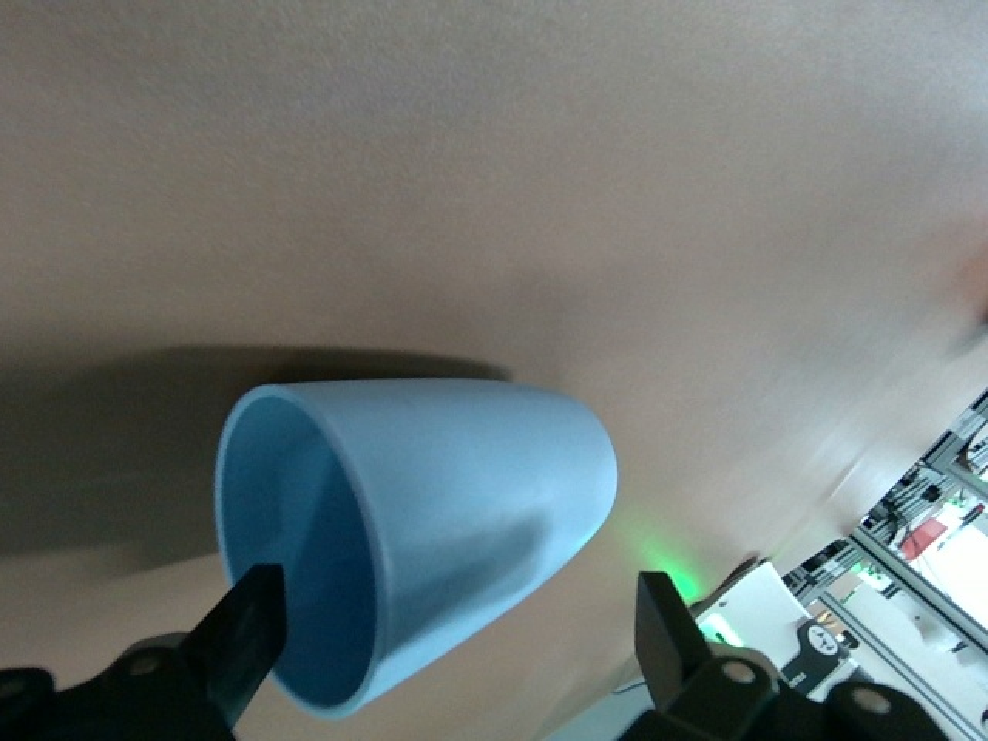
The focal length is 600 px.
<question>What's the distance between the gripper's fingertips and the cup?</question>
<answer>About 2 inches.</answer>
